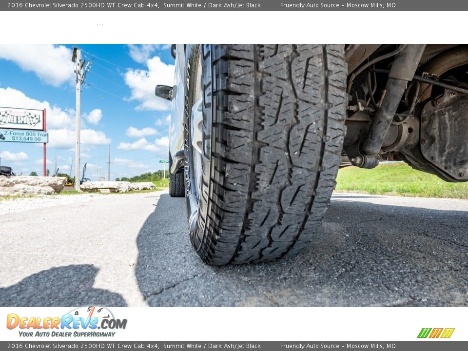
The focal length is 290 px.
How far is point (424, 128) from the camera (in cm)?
104.8
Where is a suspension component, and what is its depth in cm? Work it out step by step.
Position in the image: (392, 96)
Edge pixels: (371, 164), (417, 44)
Size in the image = sqrt((417 - 371)**2 + (164 - 44)**2) = 129 px
Physical size ~ 35.8 cm
Distance = focal length * physical size / size in the image = 290 * 35.8 / 129 = 80.5 cm
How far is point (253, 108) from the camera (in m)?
0.570
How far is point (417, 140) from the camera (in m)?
1.068
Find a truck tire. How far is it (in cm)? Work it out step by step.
Position in the image: (262, 147)
Edge pixels: (241, 263), (280, 46)
Size in the image = sqrt((280 - 241)**2 + (263 - 46)**2) = 220 px
Physical size ~ 46.5 cm
Distance = focal length * physical size / size in the image = 290 * 46.5 / 220 = 61.3 cm
